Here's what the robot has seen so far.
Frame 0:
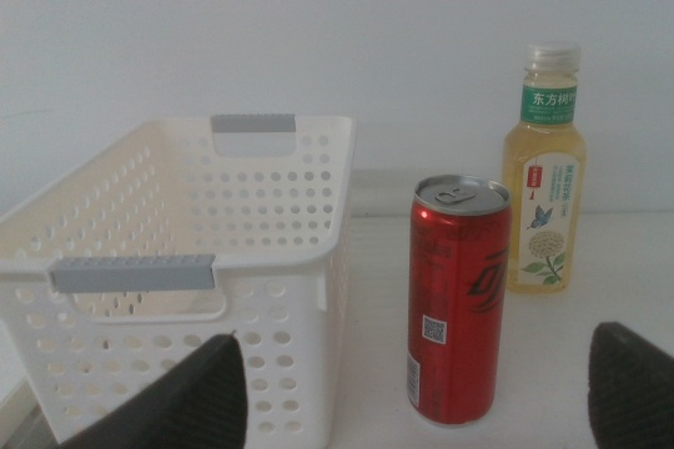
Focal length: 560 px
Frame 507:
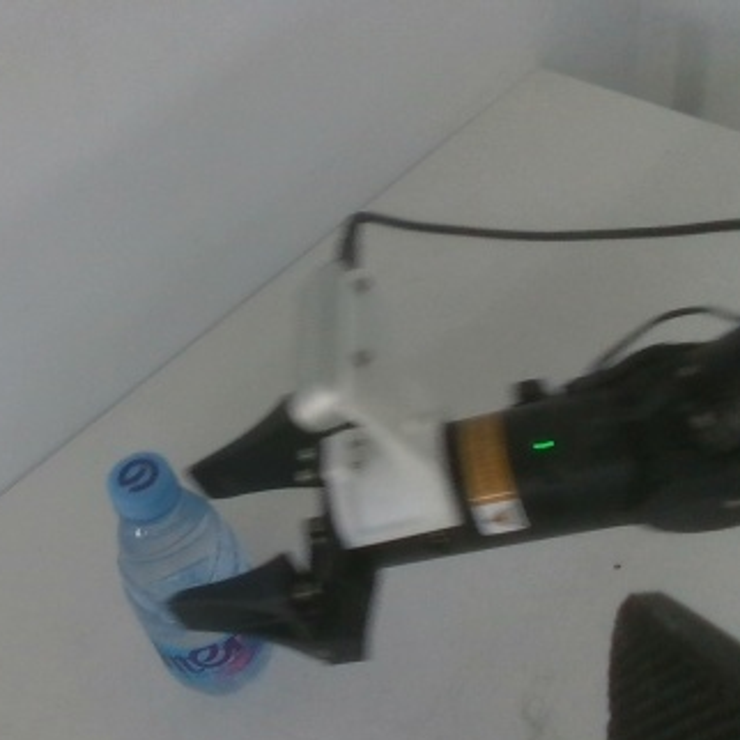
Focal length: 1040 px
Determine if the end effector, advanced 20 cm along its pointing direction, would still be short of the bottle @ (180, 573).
yes
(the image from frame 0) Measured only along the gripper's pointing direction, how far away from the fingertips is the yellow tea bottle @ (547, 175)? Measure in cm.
31.4 cm
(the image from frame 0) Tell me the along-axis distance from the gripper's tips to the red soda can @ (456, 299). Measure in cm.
16.9 cm
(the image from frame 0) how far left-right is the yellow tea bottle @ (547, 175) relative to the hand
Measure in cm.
right 10.9 cm
